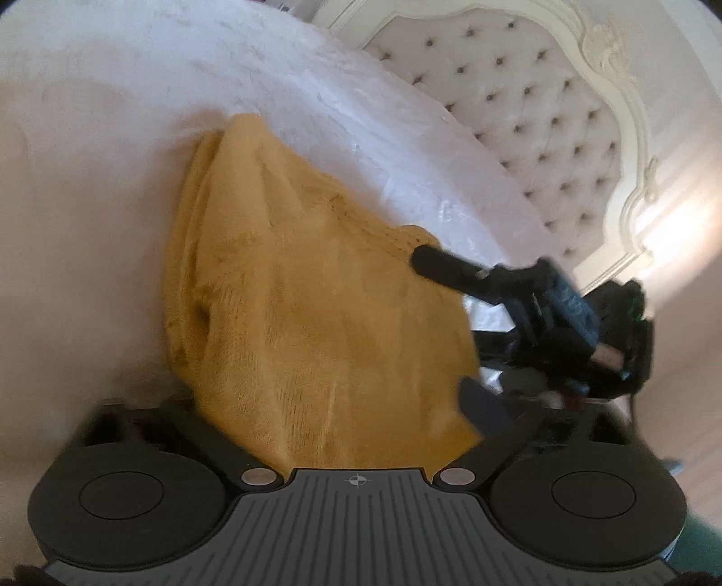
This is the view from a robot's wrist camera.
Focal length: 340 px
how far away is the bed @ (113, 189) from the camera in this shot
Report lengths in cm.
9.8
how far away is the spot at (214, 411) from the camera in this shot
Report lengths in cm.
8.7
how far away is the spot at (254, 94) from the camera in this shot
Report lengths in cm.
23.3
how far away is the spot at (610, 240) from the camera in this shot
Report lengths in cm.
108.7
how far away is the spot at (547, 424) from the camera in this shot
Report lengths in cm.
7.7
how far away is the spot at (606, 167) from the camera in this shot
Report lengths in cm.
92.2
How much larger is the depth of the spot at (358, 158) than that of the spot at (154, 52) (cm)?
15.1
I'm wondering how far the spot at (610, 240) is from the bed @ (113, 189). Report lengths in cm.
154.3
